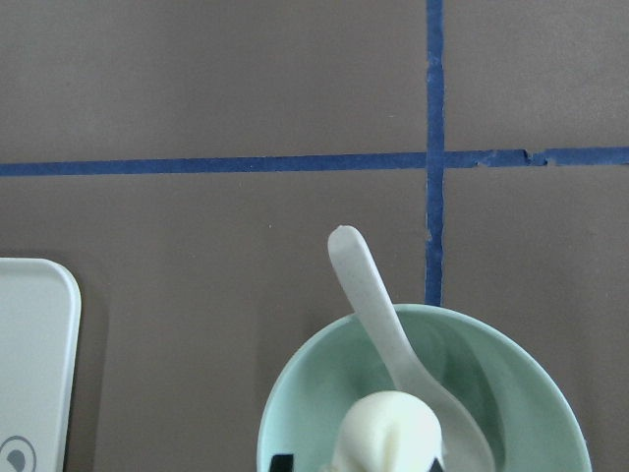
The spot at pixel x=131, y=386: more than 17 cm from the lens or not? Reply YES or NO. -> YES
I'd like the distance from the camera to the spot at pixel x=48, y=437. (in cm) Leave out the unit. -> 28.8
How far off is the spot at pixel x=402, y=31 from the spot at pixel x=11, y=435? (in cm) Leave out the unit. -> 35.9
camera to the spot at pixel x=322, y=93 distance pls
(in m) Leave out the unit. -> 0.286
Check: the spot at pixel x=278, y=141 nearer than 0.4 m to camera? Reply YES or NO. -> YES
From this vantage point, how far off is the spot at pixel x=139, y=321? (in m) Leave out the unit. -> 0.292
